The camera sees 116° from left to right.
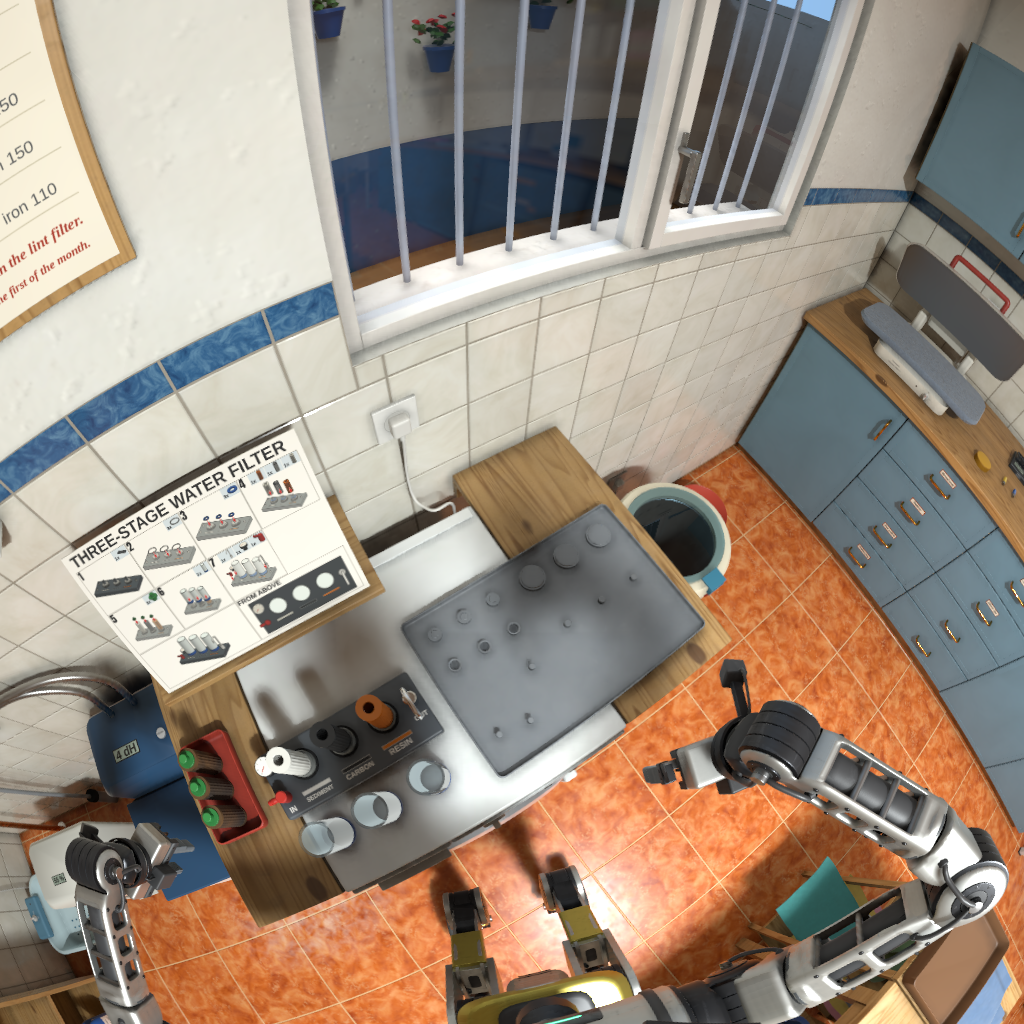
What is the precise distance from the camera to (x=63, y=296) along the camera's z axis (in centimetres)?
35.4

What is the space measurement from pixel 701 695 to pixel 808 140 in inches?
70.61

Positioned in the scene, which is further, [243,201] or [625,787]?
[625,787]

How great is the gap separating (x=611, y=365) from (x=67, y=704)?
1583 mm

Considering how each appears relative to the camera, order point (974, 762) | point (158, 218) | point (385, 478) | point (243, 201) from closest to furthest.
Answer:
point (158, 218), point (243, 201), point (385, 478), point (974, 762)

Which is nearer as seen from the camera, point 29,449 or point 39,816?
point 29,449

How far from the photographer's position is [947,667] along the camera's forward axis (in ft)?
5.01

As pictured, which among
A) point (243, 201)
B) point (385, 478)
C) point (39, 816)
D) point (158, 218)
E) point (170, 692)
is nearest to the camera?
point (158, 218)

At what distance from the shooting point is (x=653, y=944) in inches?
48.17

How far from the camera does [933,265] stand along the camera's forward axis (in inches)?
46.52

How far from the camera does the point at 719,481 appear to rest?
219.8cm

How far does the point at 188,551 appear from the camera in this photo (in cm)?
64.0

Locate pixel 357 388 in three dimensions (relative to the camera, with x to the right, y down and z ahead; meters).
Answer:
(-0.245, -0.196, 0.761)

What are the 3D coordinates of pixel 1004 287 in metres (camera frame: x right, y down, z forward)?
(1.888, -0.861, 1.135)

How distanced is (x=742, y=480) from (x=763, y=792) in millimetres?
1385

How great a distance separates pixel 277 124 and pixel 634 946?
84.62 inches

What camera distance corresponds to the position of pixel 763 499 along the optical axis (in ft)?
7.10

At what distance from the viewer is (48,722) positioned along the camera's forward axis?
826 millimetres

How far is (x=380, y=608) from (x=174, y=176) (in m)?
0.80

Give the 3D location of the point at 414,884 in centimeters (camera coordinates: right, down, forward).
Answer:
(-31.9, 121.8, 132.1)

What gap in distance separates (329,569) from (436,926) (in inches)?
52.93

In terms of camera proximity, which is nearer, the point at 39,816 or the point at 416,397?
the point at 416,397

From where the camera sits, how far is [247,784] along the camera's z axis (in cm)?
72.9
